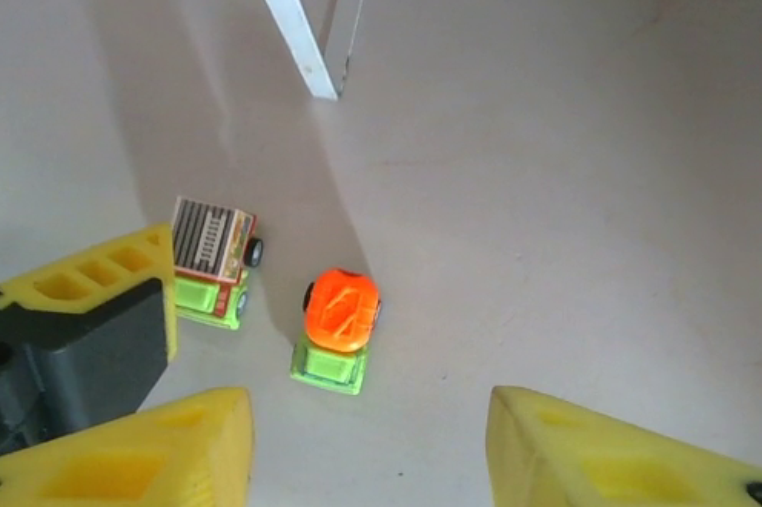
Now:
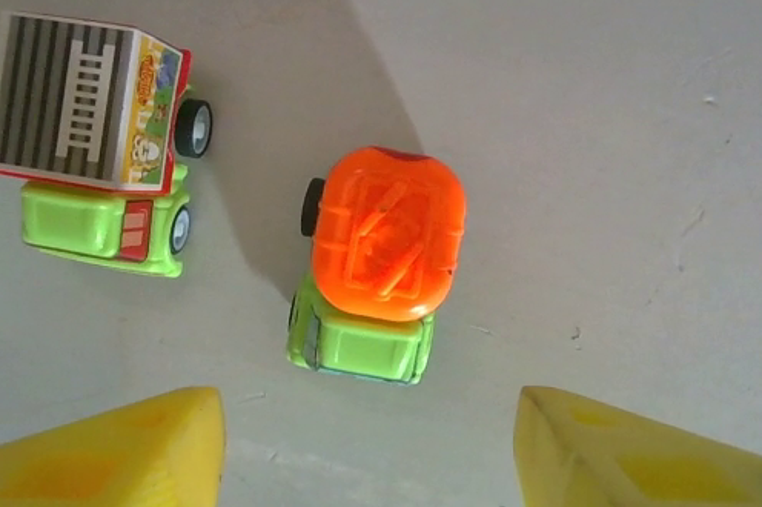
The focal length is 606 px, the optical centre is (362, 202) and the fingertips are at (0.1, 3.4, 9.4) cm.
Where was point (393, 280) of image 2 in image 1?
[340, 329]
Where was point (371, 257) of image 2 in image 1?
[331, 318]
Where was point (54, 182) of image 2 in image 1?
[190, 274]
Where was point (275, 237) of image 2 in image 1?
[289, 311]
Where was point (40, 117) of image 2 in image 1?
[189, 245]
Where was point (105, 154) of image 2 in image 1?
[216, 263]
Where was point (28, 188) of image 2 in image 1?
[176, 276]
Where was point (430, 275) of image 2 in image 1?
[358, 329]
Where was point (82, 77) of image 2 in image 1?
[210, 228]
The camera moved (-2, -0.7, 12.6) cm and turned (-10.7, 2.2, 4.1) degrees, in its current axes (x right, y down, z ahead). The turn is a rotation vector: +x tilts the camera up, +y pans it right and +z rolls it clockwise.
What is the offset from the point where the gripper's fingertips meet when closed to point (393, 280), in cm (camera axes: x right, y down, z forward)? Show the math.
In image 1: (340, 329)
Lens distortion: small
With the camera's turn undone = (340, 329) rotated by (10.7, -2.2, -4.1) degrees = (322, 216)
Disparity in x = 322 - 393 = -71 px
Pixels from centre = 322 - 362 = -40 px
Depth = (focal length * move right - pixels from centre * move ahead) / disparity = (606 * (-2) - (-40) * 12.6) / (-71) = (-1212 - (-504)) / (-71) = -708 / (-71) = 10.0 cm
Right of the camera = (x - centre x) * depth / focal length = (393 - 362) * 10.0 / 606 = 0.5 cm
Down from the camera = (y - centre y) * depth / focal length = (280 - 202) * 10.0 / 606 = 1.3 cm
From the fingertips = (right, down, depth) - fingertips = (0.5, 1.3, 10.0) - (0.1, 3.4, 9.4) = (0.4, -2.1, 0.6) cm
Is that point where the fingertips would close? maybe
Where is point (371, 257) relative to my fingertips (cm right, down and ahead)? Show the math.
In image 1: (331, 318)
Lens distortion: small
With the camera's turn undone = (331, 318) rotated by (10.7, -2.2, -4.1) degrees = (313, 206)
Disparity in x = 313 - 371 = -58 px
Pixels from centre = 313 - 362 = -49 px
Depth = (focal length * move right - pixels from centre * move ahead) / disparity = (606 * (-2) - (-49) * 12.6) / (-58) = (-1212 - (-617.4)) / (-58) = -594.6 / (-58) = 10.3 cm
Right of the camera = (x - centre x) * depth / focal length = (371 - 362) * 10.3 / 606 = 0.2 cm
Down from the camera = (y - centre y) * depth / focal length = (257 - 202) * 10.3 / 606 = 0.9 cm
From the fingertips = (right, down, depth) - fingertips = (0.2, 0.9, 10.3) - (0.1, 3.4, 9.4) = (0.1, -2.5, 0.9) cm
Is that point where the fingertips would close? no
